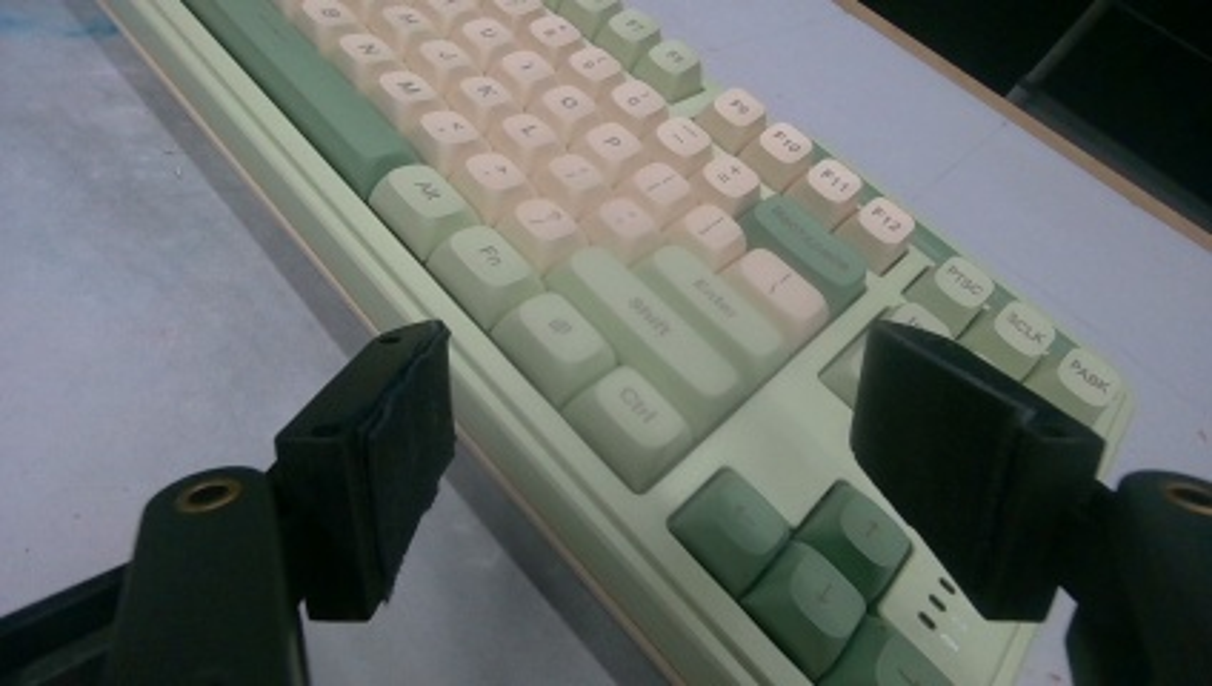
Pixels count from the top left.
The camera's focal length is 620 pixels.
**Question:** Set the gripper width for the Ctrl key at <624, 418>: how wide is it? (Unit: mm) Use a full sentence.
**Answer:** The Ctrl key at <624, 418> has a width of 21 millimeters.

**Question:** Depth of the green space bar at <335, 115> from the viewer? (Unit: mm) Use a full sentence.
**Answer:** The scene depth at the green space bar at <335, 115> is 151 millimeters.

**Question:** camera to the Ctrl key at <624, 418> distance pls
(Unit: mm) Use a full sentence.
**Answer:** The Ctrl key at <624, 418> is at a depth of 123 millimeters.

